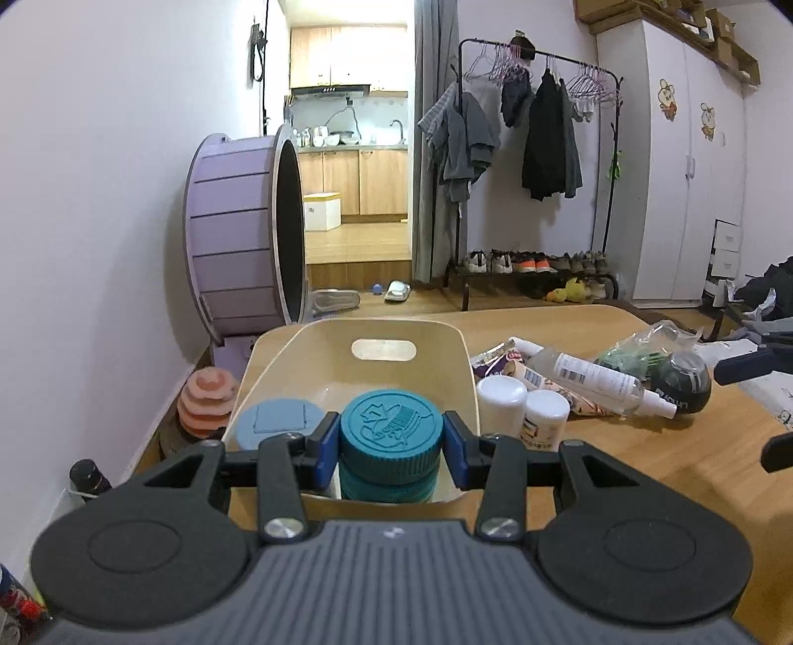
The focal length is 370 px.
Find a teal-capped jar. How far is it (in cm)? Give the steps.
Pixel: (392, 430)
Opposite edges: (340, 445), (440, 447)
Size in pixels = sqrt((440 - 340)^2 + (447 - 445)^2) = 100 px
Real size: about 3.8 cm
Distance from the camera = focal length * real size / size in pixels = 370 * 3.8 / 100 = 14.1 cm
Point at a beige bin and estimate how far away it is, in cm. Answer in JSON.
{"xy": [334, 361], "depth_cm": 33.6}
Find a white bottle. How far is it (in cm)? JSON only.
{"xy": [620, 393], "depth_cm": 28.3}
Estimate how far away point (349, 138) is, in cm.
337.4
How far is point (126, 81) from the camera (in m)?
0.606
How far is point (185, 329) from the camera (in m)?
1.157
